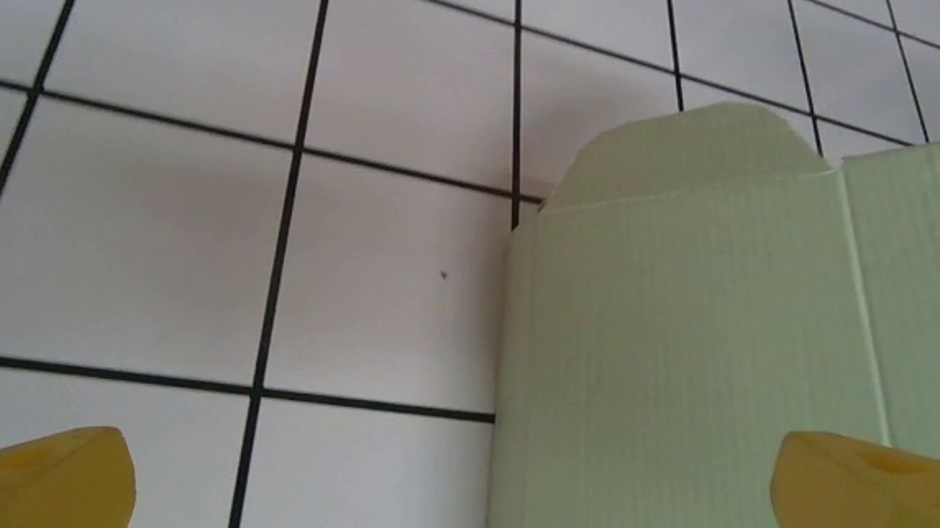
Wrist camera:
Operator question: is the box at (693,387) on the right of the gripper?

Yep.

How far must the end effector move forward until its tips are level with the box at (693,387)? Use a full sentence.

The remaining forward travel before the fingers are even with the box at (693,387) is 8.2 centimeters.

